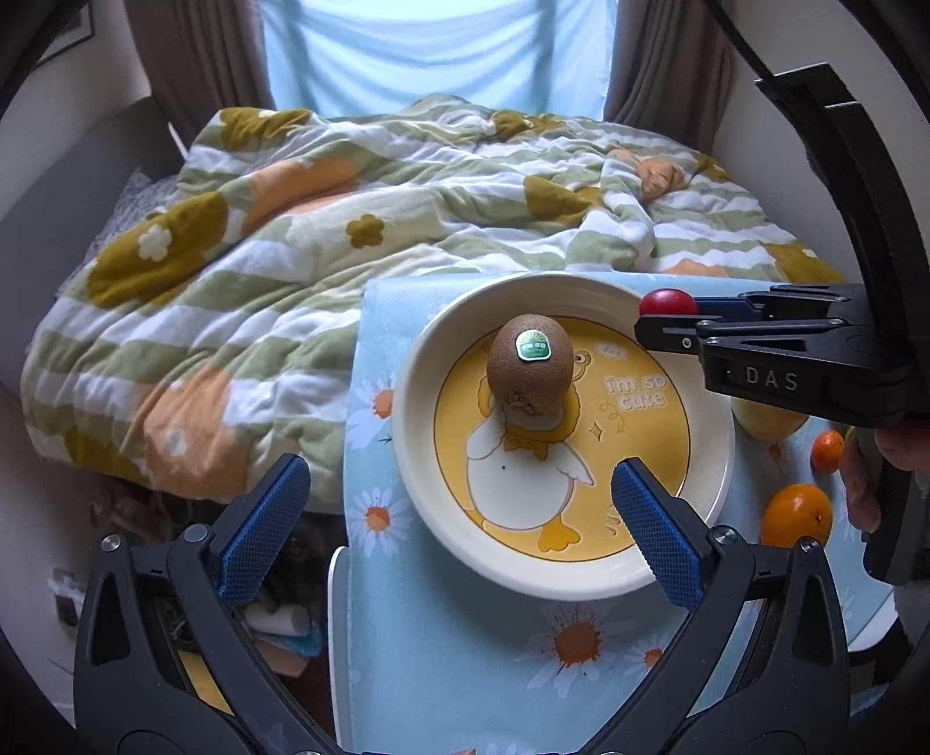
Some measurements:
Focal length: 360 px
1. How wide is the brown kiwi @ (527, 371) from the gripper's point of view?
Around 4.7 centimetres
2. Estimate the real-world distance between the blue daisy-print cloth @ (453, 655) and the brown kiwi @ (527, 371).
Around 15.9 centimetres
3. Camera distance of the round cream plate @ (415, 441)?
Around 18.1 centimetres
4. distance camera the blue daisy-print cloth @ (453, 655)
Around 13.6 centimetres
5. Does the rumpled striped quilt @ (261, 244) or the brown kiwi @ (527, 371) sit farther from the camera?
The rumpled striped quilt
